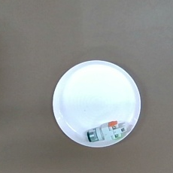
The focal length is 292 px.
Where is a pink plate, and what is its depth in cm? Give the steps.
Pixel: (96, 96)
Endpoints: (53, 103), (140, 103)
Span in the image = 140 - 53 = 87 px
True span ≈ 18.6 cm
Distance = focal length · true span / span in the image = 292 · 18.6 / 87 = 62.4 cm
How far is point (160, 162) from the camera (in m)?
0.64
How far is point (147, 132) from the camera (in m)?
0.64
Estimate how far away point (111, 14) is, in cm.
60.5
